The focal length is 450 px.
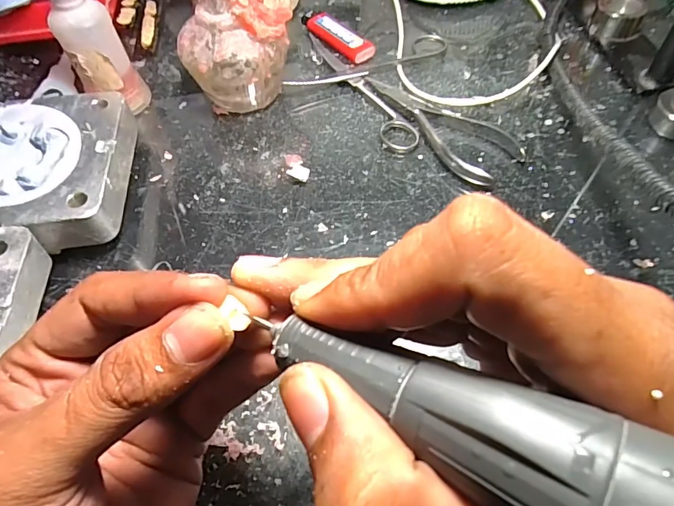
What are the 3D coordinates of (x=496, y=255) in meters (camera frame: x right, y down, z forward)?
(0.028, 0.000, 0.077)

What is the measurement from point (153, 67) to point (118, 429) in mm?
340

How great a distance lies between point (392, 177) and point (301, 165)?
0.201 feet

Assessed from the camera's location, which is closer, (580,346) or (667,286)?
(580,346)

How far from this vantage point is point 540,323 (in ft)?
0.254

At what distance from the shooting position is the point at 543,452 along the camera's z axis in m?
0.070

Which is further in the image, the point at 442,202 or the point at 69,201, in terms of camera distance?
the point at 442,202

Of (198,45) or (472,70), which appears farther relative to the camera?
(472,70)

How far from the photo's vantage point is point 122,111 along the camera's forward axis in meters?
0.296

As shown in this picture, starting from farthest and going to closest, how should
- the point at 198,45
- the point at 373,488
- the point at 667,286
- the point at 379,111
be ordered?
the point at 379,111
the point at 198,45
the point at 667,286
the point at 373,488

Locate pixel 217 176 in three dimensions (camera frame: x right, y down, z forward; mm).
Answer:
(-80, -52, 305)

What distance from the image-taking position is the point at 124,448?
15.9 centimetres

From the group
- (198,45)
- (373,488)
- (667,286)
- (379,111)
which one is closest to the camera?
(373,488)

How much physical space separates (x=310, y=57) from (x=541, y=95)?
18.4 centimetres

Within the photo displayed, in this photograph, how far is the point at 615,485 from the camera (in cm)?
6.5

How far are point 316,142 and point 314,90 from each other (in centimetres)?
5.8

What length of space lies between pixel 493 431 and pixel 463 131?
280 millimetres

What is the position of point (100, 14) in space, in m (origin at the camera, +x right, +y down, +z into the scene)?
(-0.153, -0.155, 0.298)

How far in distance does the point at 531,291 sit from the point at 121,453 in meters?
0.149

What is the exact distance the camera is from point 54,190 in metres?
0.256

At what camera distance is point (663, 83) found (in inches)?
12.71

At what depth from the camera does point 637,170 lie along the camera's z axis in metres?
0.201

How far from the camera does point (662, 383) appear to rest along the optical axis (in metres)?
0.077
